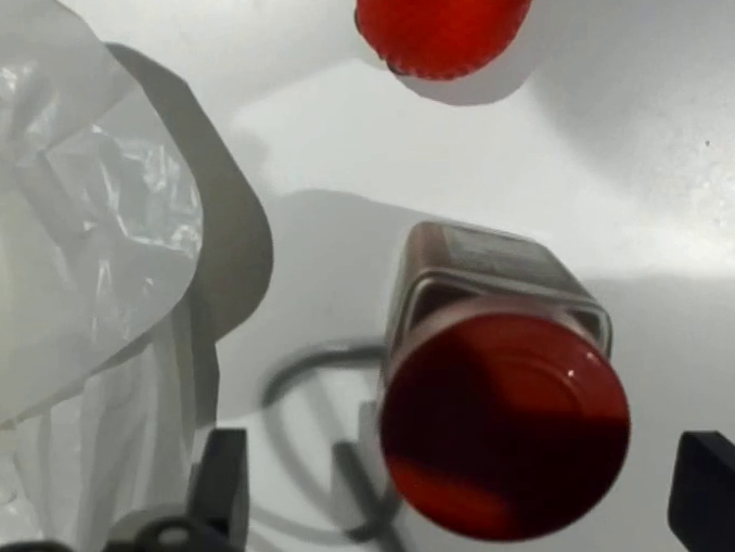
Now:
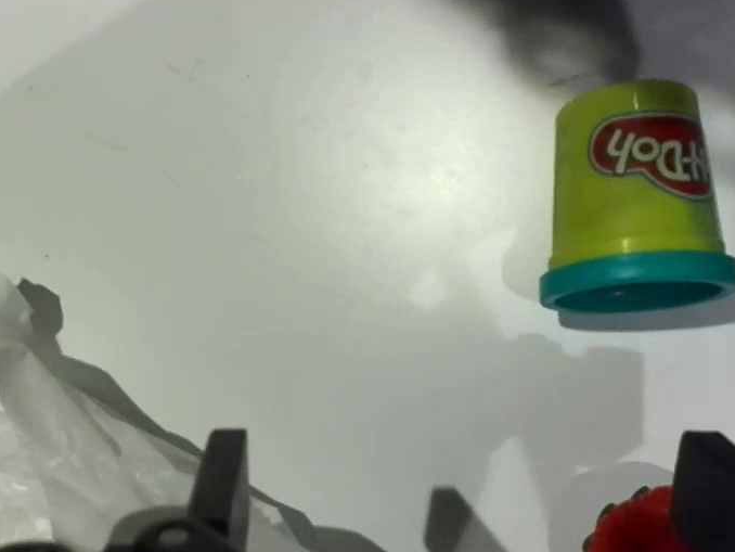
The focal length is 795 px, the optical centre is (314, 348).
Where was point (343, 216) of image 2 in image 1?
out of view
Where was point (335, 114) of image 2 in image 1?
out of view
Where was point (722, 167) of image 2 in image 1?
out of view
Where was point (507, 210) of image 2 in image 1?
out of view
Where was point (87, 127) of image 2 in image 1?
out of view
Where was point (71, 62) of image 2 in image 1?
out of view
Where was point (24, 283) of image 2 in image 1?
out of view
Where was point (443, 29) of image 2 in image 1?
out of view
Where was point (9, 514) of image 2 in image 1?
out of view
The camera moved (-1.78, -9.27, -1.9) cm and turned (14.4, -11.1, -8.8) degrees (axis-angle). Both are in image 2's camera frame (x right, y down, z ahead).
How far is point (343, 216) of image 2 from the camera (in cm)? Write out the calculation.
Match in image 1: out of view, so can't triangulate
Estimated depth ≈ 27.2 cm
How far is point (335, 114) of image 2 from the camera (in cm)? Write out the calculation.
Match in image 1: out of view, so can't triangulate
Estimated depth ≈ 27.3 cm
